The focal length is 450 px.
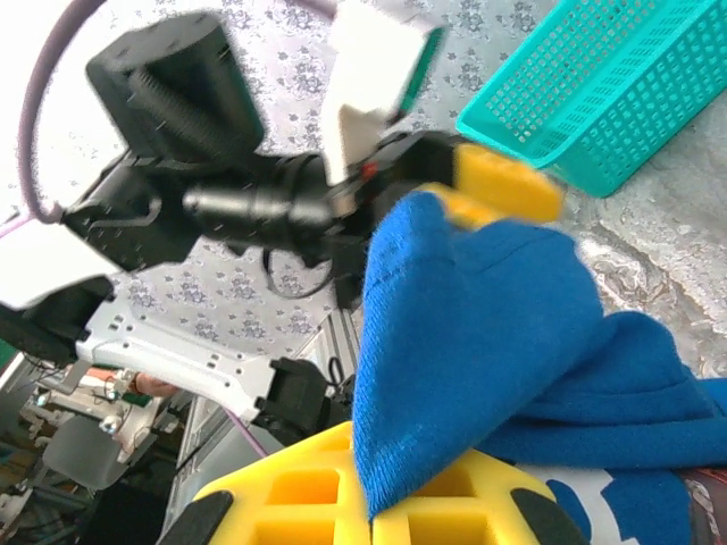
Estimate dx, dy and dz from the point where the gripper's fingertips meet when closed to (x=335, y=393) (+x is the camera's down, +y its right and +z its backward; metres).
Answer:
(0.142, -0.044, -0.559)

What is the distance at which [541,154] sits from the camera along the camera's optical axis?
60.1 cm

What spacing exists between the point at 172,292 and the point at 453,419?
773 millimetres

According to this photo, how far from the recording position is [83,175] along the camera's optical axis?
655mm

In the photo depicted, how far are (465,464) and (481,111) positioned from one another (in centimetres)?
61.7

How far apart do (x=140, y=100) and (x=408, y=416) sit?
198 millimetres

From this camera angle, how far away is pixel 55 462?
1.60 metres

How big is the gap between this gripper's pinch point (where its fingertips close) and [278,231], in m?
0.16

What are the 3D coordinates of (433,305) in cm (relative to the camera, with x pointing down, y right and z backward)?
(0.6, 1.2, -8.1)

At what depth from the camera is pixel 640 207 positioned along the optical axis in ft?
1.41

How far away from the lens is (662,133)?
436mm

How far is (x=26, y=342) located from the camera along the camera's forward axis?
1.369 ft

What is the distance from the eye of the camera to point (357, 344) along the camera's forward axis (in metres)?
0.70

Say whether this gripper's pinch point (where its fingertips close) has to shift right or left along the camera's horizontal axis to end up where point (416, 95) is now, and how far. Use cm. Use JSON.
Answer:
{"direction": "right", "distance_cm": 2.4}

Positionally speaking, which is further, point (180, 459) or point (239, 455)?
point (180, 459)

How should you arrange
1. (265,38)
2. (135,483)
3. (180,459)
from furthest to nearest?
(135,483)
(180,459)
(265,38)

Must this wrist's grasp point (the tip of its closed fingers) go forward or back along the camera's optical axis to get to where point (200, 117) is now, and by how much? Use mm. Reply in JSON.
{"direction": "forward", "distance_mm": 113}

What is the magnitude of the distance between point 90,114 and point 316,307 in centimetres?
46.6

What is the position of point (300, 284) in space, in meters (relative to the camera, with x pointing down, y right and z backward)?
(0.021, -0.117, -0.806)

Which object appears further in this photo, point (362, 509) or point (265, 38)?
point (265, 38)

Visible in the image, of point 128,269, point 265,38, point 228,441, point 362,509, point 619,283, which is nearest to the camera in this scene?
point 362,509

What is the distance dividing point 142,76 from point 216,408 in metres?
0.97

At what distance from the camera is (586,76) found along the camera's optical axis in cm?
60.2

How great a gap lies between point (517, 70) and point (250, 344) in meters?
0.64

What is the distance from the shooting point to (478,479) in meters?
0.07

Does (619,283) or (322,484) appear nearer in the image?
(322,484)

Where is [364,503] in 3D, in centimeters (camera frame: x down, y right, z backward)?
(3.2, 0.0, -6.1)
